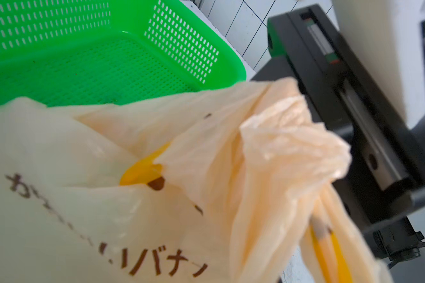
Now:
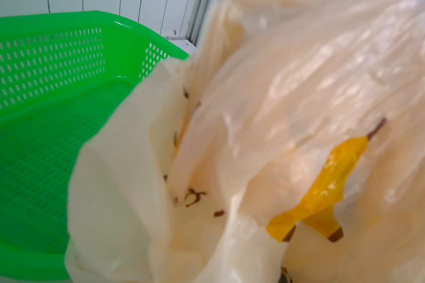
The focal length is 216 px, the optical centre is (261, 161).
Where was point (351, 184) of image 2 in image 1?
moved
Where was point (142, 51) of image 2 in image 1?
[150, 7]
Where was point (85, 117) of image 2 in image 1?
[89, 71]
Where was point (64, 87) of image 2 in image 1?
[67, 36]
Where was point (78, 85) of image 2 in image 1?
[81, 35]
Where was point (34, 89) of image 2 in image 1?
[34, 35]
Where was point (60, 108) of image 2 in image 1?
[63, 58]
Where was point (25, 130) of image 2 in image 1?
[28, 77]
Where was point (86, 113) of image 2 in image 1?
[90, 67]
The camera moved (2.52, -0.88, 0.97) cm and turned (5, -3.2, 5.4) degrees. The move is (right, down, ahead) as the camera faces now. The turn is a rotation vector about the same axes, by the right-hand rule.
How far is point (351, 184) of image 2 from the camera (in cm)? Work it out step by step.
Same point in image 1: it moved, so can't triangulate
Estimated depth ≈ 6.0 cm
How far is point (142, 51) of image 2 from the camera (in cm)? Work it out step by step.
Same point in image 1: (150, 7)
Lens distortion: small, but non-square pixels can throw off triangulation
Estimated depth ≈ 39.5 cm
